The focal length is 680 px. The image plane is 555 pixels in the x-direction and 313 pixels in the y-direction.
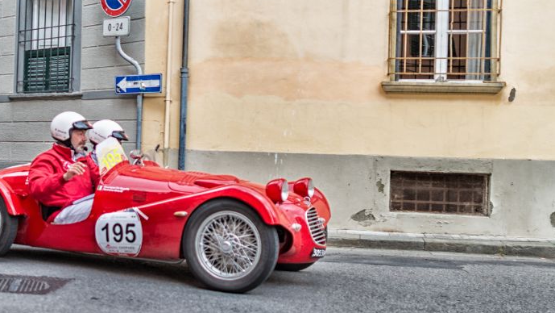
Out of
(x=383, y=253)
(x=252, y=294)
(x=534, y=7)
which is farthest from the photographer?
(x=534, y=7)

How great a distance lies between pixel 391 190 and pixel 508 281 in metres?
3.54

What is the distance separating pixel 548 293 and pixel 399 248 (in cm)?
288

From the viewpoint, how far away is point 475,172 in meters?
9.19

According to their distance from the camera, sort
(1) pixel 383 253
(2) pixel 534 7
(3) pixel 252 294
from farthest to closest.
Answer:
1. (2) pixel 534 7
2. (1) pixel 383 253
3. (3) pixel 252 294

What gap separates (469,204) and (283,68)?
3.04m

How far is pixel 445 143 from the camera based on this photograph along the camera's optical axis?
9.26 metres

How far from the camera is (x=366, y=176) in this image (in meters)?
9.30

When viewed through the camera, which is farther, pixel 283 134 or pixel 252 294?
pixel 283 134

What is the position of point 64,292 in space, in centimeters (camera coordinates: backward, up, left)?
(-413, -86, 133)

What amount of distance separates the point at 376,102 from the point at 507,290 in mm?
4298

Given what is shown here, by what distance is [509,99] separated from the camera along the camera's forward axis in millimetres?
9257

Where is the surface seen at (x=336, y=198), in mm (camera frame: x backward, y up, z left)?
(-9297, -557, -772)

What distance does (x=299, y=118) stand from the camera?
9479mm

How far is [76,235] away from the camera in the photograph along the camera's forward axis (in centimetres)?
502

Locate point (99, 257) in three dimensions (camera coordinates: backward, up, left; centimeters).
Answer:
(-586, -90, 157)

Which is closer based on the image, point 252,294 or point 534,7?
point 252,294

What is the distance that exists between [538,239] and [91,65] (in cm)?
667

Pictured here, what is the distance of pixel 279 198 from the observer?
15.3 ft

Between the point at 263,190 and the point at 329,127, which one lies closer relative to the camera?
the point at 263,190

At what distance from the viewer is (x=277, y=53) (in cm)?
955

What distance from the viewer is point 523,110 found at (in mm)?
9240

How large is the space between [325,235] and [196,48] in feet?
17.5
